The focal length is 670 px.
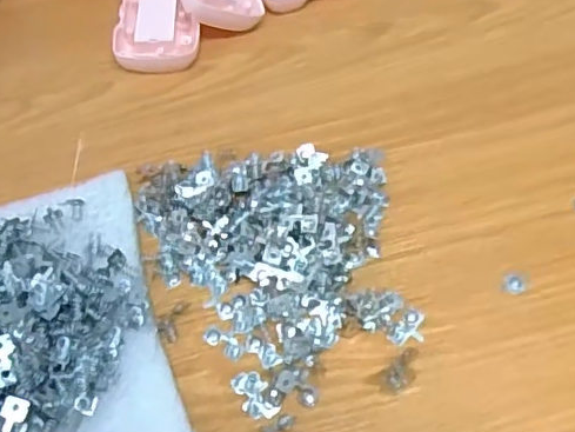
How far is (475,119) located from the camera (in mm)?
398

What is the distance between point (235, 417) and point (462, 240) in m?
0.147

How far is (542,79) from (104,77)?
0.271 meters

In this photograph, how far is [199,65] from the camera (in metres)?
0.418

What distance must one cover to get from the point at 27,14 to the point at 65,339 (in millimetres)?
267

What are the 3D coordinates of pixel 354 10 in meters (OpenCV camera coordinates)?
(0.045, -0.139, 0.448)

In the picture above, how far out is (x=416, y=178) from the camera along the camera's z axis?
375 mm

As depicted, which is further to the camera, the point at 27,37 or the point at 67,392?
the point at 27,37

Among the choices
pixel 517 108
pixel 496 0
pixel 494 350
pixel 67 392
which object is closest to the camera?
pixel 67 392

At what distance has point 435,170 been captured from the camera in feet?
1.243

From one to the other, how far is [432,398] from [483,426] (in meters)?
0.023

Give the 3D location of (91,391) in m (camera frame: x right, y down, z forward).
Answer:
(-0.087, 0.078, 0.295)

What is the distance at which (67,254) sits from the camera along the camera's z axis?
330 millimetres

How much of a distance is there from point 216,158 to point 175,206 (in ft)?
0.133

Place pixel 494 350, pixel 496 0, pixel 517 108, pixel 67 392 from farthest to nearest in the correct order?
pixel 496 0, pixel 517 108, pixel 494 350, pixel 67 392

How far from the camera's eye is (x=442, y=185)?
37.4 cm

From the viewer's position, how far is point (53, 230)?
0.341m

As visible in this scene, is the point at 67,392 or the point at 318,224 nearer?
the point at 67,392

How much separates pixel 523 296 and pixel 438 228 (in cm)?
5.2

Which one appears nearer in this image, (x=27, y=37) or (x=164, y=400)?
(x=164, y=400)

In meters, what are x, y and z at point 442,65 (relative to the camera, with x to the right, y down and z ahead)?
(0.096, -0.094, 0.421)

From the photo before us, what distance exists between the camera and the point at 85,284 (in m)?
0.312

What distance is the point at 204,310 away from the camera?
331 mm
